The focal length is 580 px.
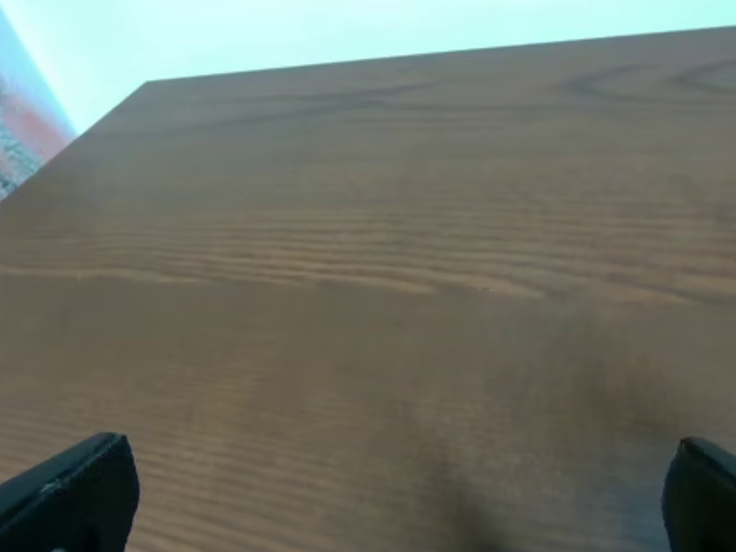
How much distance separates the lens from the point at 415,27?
0.612 m

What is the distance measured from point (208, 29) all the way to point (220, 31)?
0.054 ft

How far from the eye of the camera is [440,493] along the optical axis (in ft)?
0.804

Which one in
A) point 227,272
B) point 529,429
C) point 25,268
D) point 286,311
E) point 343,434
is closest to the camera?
point 529,429

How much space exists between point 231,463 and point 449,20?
0.500 meters

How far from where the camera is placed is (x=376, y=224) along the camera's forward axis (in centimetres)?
39.8

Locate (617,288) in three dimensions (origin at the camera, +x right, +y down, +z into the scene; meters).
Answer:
(0.134, 0.007, 0.305)

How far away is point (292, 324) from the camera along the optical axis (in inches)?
13.55

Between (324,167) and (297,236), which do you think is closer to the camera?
(297,236)

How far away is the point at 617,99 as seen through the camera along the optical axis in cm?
44.5

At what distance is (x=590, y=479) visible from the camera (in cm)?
23.4

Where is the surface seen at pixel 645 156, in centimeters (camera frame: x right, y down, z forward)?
(18.9, -8.2, 38.4)

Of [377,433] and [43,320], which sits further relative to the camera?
[43,320]

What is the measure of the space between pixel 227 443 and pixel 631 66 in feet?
1.429

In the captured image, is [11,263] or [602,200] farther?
[11,263]

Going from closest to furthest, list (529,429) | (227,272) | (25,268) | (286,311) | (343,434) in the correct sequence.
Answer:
1. (529,429)
2. (343,434)
3. (286,311)
4. (227,272)
5. (25,268)

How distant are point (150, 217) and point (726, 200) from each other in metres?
0.413

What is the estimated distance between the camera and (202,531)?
10.22 inches

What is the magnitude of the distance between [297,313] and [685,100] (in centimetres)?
32.9

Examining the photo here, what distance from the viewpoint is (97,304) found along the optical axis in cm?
40.3

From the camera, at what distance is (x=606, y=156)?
1.293 ft

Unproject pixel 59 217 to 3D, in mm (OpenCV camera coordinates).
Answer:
(-267, -51, 512)

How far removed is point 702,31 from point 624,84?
0.389 ft
